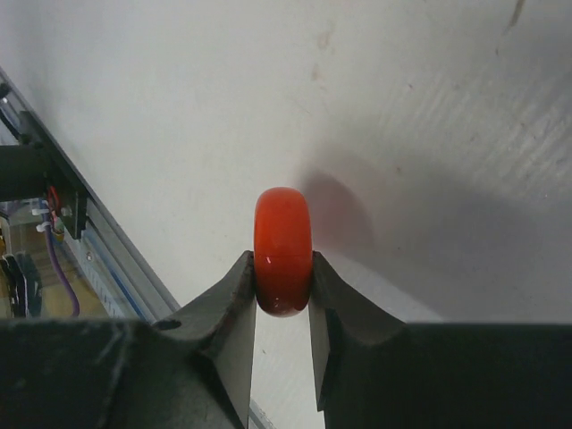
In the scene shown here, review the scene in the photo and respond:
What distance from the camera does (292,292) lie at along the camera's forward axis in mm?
115

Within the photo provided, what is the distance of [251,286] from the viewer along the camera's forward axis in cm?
11.3

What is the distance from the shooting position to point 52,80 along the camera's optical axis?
14.24 inches

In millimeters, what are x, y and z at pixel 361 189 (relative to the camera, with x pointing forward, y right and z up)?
(141, 30, 11)

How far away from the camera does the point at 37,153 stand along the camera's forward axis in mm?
388

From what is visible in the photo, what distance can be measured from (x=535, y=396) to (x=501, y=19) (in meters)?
0.109

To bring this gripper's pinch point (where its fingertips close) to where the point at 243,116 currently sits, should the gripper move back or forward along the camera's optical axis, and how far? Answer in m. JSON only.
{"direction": "forward", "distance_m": 0.030}

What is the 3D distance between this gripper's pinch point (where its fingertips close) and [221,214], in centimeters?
7.1

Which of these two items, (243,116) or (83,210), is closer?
(243,116)

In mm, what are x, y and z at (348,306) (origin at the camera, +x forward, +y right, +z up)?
(87, 15, -22)

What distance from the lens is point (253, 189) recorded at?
0.183 m

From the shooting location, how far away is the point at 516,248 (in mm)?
108

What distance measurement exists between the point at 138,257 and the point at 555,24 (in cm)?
29.5

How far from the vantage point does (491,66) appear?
0.341ft

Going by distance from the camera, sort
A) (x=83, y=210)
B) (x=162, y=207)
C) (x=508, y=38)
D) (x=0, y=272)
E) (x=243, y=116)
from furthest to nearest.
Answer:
(x=0, y=272)
(x=83, y=210)
(x=162, y=207)
(x=243, y=116)
(x=508, y=38)

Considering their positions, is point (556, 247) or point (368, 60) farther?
point (368, 60)

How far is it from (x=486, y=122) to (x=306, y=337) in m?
0.126

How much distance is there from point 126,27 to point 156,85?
5.5 cm

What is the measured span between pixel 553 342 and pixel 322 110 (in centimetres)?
12.8

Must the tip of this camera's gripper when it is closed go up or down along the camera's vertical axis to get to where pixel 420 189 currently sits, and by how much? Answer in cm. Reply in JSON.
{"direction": "up", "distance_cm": 2.8}

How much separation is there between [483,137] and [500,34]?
2.9cm

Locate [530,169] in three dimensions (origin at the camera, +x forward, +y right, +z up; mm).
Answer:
(102, 72, 14)

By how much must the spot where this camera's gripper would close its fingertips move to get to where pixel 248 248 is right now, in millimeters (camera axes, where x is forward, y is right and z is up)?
(45, -21, 0)

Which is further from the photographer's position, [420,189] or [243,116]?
[243,116]

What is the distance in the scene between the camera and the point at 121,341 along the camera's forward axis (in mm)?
33

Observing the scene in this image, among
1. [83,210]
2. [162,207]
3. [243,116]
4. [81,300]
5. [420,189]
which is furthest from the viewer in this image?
[81,300]

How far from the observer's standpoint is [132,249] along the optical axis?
299 millimetres
